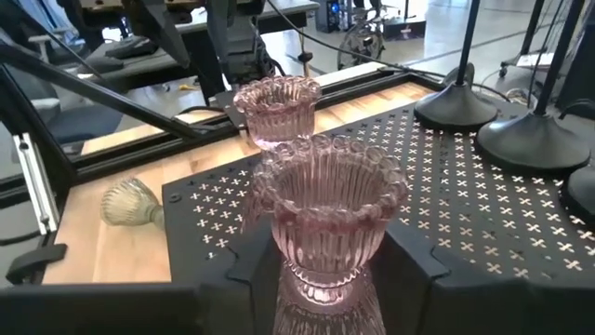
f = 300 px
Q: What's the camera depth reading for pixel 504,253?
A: Its depth is about 6.3 inches.
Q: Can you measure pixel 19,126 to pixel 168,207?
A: Roughly 15.2 inches in a straight line.
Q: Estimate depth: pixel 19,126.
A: Approximately 17.0 inches.
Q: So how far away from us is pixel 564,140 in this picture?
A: Close to 7.9 inches.
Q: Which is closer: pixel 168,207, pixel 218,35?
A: Pixel 168,207, it seems.
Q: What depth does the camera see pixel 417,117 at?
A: Roughly 10.8 inches.
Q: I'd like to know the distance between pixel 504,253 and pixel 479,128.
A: roughly 4.9 inches
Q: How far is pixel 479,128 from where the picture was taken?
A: It's 9.7 inches away.
